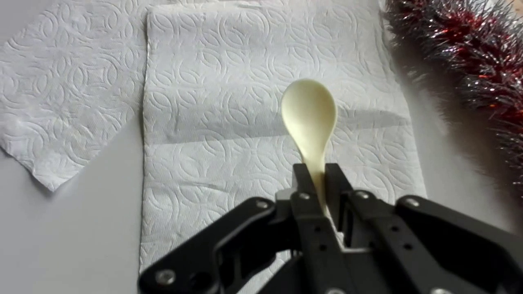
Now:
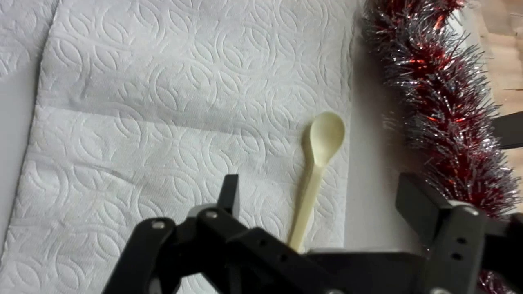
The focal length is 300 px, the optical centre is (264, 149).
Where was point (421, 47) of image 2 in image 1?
[449, 17]
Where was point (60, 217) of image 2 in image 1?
[177, 229]
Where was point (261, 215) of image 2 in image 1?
hidden
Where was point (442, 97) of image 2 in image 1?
[486, 53]
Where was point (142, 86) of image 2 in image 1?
[218, 111]
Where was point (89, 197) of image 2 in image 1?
[196, 208]
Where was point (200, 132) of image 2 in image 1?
[272, 138]
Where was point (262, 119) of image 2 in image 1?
hidden
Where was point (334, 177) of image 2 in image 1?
[402, 152]
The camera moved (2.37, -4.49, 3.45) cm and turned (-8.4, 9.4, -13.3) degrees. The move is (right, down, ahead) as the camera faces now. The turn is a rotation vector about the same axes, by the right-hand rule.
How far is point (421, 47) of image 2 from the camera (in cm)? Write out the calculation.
Same point in image 1: (449, 17)
Lens distortion: small
With the camera's turn undone = (449, 17) rotated by (8.4, -9.4, 13.3) degrees = (425, 17)
Disparity in y = 17 - 47 = -30 px
Pixels from centre = 17 - 149 = -132 px
Depth = (focal length · move down - pixels from centre · move ahead) / disparity = (300 · (-4.49) - (-132) · 3.45) / (-30) = (-1347 - (-455.4)) / (-30) = -891.6 / (-30) = 29.7 cm
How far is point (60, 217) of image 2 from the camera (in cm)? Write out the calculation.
Same point in image 1: (177, 229)
Lens distortion: small
With the camera's turn undone = (177, 229) rotated by (8.4, -9.4, 13.3) degrees = (112, 159)
Disparity in y = 159 - 217 = -58 px
Pixels from centre = 159 - 149 = 10 px
Depth = (focal length · move down - pixels from centre · move ahead) / disparity = (300 · (-4.49) - 10 · 3.45) / (-58) = (-1347 - 34.5) / (-58) = -1381.5 / (-58) = 23.8 cm
